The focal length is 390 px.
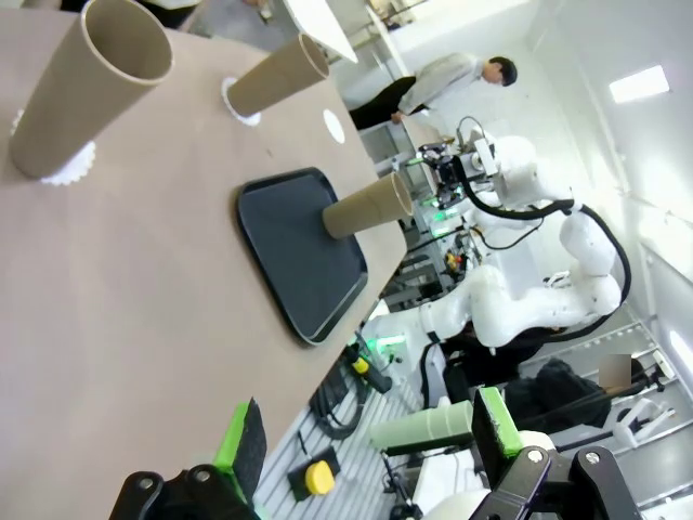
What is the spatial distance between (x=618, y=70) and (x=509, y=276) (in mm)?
2368

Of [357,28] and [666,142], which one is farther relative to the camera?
[357,28]

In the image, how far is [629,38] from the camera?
227.2cm

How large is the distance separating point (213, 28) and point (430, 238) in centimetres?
214.6

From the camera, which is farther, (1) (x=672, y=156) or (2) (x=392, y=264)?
(1) (x=672, y=156)

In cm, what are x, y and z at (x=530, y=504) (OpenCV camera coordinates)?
(4.4, 5.7, 7.6)

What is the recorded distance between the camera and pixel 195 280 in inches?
16.69

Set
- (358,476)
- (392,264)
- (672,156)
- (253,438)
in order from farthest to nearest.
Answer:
(672,156) → (392,264) → (358,476) → (253,438)

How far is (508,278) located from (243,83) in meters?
2.320

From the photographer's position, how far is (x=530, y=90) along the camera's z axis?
14.927 ft

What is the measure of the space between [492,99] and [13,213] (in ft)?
18.224

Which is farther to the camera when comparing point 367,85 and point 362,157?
point 367,85

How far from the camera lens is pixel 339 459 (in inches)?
30.96

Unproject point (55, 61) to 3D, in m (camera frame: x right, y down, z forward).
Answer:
(-0.196, -0.139, 0.189)

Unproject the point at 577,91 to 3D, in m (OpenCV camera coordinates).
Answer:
(2.735, -2.061, 3.768)

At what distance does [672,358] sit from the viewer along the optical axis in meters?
3.003

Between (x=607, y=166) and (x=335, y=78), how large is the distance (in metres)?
3.264

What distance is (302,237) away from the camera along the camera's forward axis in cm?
66.5

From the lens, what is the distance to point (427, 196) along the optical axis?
2730 millimetres

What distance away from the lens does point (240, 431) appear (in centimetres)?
11.2

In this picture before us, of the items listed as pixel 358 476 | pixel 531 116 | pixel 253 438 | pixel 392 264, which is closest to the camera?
pixel 253 438

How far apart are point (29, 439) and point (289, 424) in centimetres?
32.7

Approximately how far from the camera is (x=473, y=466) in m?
1.382
